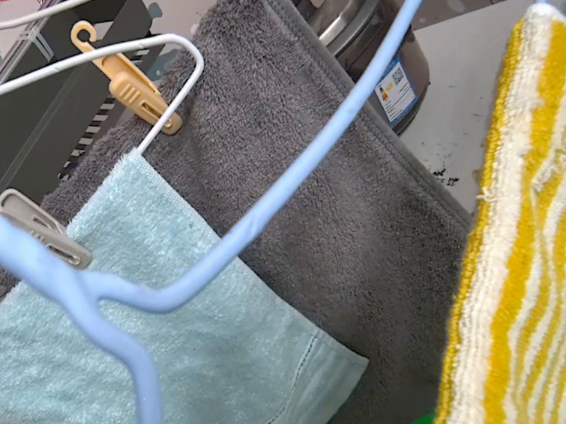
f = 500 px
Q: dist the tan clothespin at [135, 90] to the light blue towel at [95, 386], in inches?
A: 6.8 in
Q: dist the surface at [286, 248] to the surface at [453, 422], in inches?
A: 8.0 in
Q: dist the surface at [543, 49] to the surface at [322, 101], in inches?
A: 5.6 in
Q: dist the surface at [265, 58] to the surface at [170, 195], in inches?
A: 3.4 in
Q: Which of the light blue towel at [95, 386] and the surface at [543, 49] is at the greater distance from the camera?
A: the light blue towel at [95, 386]
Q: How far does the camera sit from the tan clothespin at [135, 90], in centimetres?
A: 26.8 cm
